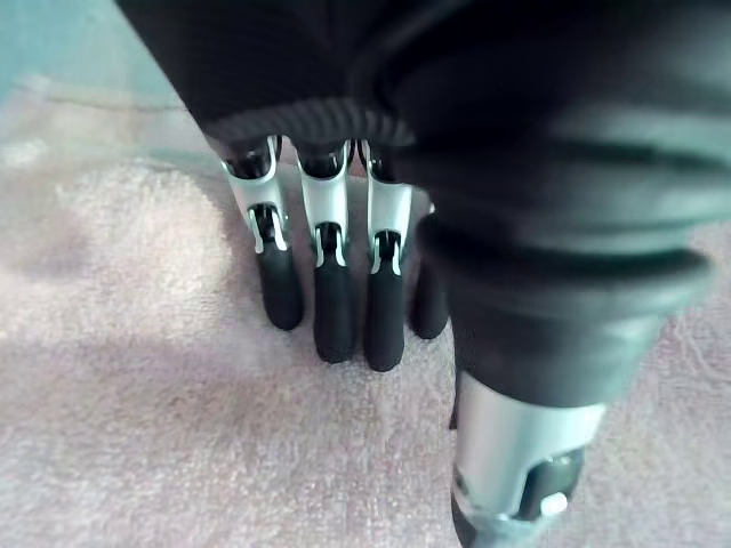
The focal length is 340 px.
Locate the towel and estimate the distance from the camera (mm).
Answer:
(137, 434), 122 mm

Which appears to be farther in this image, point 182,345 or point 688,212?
point 182,345

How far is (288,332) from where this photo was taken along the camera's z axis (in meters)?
0.14

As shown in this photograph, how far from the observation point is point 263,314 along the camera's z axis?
14.1 centimetres

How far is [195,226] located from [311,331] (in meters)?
0.07

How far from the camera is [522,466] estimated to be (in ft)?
0.23

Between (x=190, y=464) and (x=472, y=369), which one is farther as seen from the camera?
(x=190, y=464)

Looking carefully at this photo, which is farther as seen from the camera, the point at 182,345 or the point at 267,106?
the point at 182,345

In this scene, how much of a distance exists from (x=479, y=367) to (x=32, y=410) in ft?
0.50

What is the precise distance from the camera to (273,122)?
7.6cm

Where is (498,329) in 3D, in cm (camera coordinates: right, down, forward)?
(2.2, 0.8, 6.1)

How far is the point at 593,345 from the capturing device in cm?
5.5

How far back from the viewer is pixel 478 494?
7.9cm

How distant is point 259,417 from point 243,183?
0.280 ft

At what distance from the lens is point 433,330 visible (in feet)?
0.47

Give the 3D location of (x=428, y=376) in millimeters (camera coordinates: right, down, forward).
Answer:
(22, 37, 139)

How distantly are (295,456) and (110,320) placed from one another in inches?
3.47

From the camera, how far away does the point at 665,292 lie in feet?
0.18
